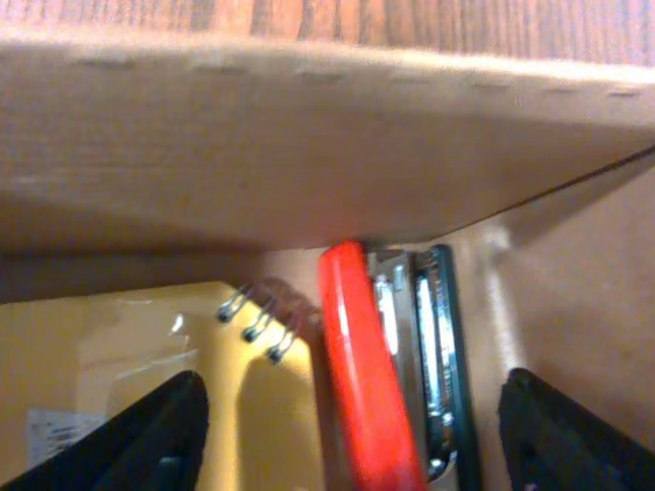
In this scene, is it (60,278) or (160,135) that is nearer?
(160,135)

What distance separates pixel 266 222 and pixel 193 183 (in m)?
0.03

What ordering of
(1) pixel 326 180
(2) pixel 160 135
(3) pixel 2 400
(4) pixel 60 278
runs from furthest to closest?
(4) pixel 60 278 → (3) pixel 2 400 → (1) pixel 326 180 → (2) pixel 160 135

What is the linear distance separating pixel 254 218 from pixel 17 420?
73mm

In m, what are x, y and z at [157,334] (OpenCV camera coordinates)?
(-0.044, 0.023, 0.116)

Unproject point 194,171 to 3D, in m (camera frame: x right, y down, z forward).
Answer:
(-0.021, -0.012, 0.072)

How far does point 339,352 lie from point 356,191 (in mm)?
52

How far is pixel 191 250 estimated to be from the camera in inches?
5.08

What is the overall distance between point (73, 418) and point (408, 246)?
0.10 metres

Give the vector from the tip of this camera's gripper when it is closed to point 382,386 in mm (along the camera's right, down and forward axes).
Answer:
(11, 3, 23)

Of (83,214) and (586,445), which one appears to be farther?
(83,214)

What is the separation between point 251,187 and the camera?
0.267 ft

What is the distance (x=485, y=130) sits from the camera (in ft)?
0.21

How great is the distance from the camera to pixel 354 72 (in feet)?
0.16

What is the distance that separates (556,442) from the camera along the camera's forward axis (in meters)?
0.07

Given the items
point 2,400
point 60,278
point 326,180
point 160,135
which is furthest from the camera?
point 60,278

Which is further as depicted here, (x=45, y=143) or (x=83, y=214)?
(x=83, y=214)

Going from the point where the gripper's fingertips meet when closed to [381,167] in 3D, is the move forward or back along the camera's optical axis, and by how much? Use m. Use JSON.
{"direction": "back", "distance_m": 0.019}

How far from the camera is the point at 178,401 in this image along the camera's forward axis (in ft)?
0.27

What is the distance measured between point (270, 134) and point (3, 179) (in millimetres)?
45

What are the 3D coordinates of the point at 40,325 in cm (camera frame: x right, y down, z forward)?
(-6.9, 1.9, 11.0)

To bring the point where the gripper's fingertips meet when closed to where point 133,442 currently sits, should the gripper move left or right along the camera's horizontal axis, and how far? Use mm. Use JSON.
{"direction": "left", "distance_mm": 34}

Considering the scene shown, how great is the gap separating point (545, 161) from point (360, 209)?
0.04m

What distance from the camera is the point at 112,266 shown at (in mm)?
130

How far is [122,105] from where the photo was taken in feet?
0.17

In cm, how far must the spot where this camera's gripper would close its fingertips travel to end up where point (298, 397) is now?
2.8

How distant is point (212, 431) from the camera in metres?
0.11
